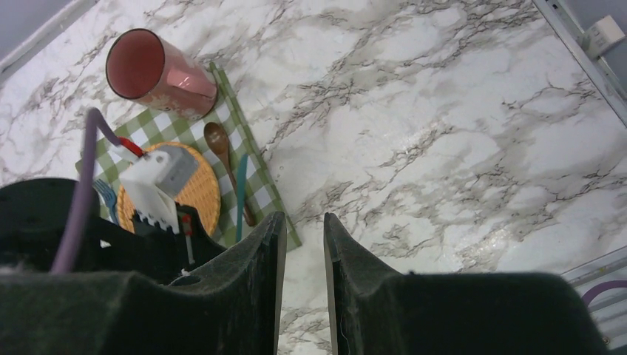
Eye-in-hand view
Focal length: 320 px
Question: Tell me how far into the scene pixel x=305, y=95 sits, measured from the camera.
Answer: 448 millimeters

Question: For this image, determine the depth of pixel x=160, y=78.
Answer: 366 millimeters

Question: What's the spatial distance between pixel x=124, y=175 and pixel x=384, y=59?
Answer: 333 millimeters

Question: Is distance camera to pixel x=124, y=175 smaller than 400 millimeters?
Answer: Yep

